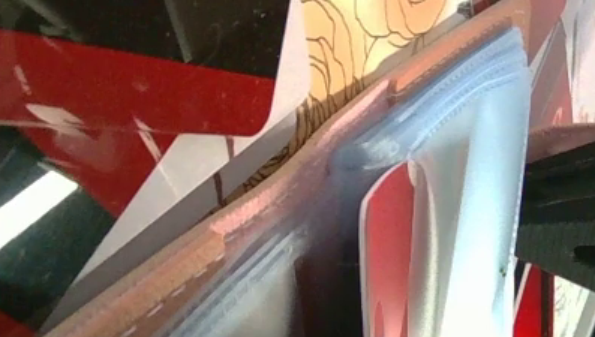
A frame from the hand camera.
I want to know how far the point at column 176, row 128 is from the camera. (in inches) The depth is 2.5 inches.
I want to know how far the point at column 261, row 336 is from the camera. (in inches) The depth is 3.0 inches.
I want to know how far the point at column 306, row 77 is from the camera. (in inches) The depth is 3.2 inches.
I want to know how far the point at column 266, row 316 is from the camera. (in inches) The depth is 3.0 inches.
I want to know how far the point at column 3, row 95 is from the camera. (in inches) The depth is 1.9 inches.
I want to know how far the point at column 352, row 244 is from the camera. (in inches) The depth is 3.6 inches.
